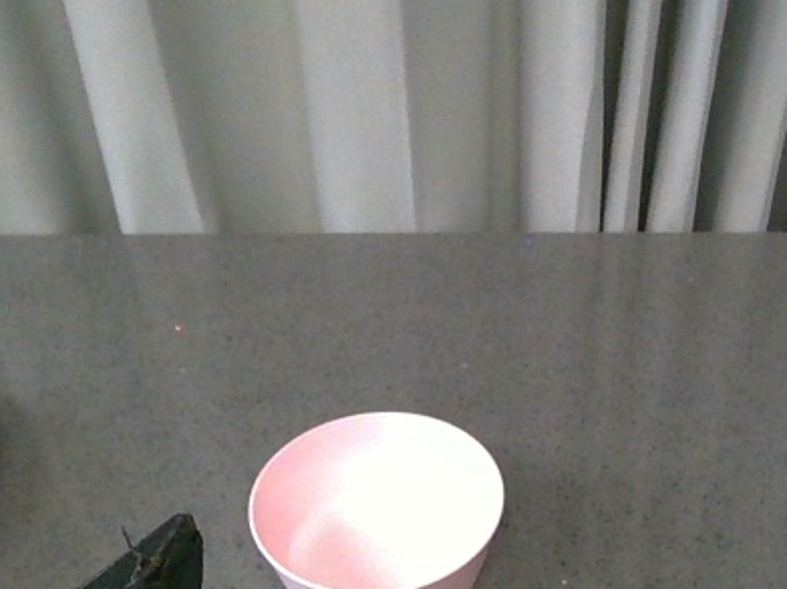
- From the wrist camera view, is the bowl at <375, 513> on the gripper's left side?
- Yes
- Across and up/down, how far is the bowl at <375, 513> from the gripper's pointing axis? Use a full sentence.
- It's 5.9 centimetres left and 22.3 centimetres down in the gripper's frame.
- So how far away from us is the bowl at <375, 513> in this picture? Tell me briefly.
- 43.7 centimetres.
